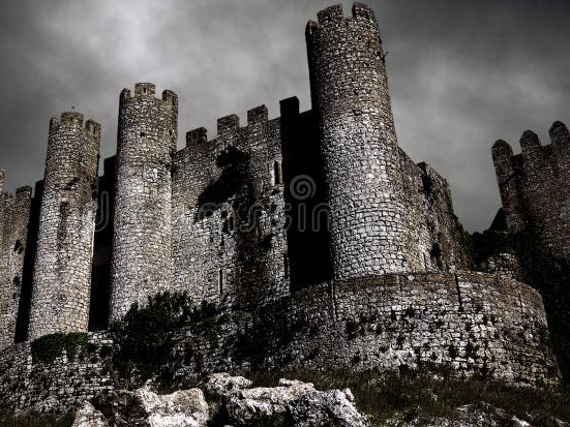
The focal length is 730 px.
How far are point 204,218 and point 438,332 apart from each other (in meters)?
12.5

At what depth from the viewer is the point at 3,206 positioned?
1410 inches

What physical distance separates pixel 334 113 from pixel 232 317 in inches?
303

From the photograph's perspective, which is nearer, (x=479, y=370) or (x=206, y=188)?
(x=479, y=370)

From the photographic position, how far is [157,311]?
26.0m

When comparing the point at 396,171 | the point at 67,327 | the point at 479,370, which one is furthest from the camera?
the point at 67,327

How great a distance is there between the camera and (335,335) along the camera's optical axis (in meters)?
19.6

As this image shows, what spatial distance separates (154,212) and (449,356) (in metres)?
14.4

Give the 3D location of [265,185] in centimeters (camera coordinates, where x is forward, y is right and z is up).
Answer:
(2807, -76, 107)

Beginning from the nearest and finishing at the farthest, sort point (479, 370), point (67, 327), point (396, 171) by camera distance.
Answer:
point (479, 370) → point (396, 171) → point (67, 327)

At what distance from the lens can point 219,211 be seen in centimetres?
2876

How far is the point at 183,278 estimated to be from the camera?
28.3 meters

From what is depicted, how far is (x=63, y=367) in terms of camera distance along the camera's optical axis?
79.9ft

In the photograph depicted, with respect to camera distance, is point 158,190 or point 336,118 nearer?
point 336,118

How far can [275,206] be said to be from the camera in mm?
27424

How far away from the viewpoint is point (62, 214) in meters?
30.6

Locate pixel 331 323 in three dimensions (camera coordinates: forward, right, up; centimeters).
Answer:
(1984, 124, -295)

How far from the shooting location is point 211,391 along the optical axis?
17.0 meters

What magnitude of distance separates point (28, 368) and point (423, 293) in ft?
45.8

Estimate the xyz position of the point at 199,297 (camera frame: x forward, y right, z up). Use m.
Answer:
(27.69, -3.27, -3.18)

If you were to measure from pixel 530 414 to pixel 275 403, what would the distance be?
5364mm

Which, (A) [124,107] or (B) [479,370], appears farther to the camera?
(A) [124,107]

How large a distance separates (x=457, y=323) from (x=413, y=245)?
4.62 metres
